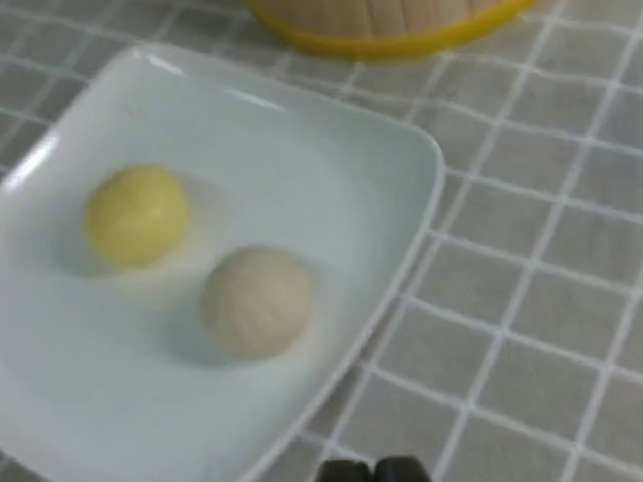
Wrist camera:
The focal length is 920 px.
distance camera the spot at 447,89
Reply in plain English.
The estimated depth of the spot at 447,89 from the camera is 0.516m.
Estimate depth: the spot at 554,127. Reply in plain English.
From the viewpoint of this photo, the spot at 554,127 is 0.483m away.
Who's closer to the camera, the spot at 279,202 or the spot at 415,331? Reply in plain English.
Comparing the spot at 279,202 and the spot at 415,331, the smaller distance from the camera belongs to the spot at 415,331.
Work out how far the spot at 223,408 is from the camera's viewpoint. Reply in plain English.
The depth of the spot at 223,408 is 0.420m.
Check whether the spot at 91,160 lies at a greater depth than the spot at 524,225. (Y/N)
Y
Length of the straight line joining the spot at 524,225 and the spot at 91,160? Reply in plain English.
The 3D distance between the spot at 524,225 and the spot at 91,160 comes to 0.255m.
